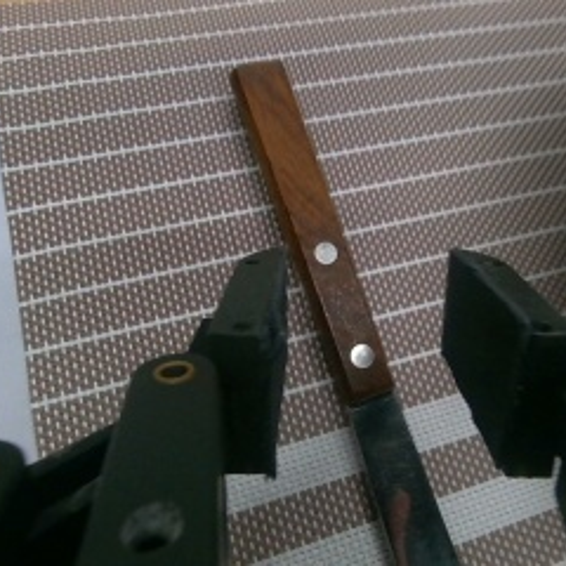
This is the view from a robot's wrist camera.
length of the wooden handle: 98 mm
the wooden handle real width: 14 mm
depth reading for the wooden handle: 145 mm
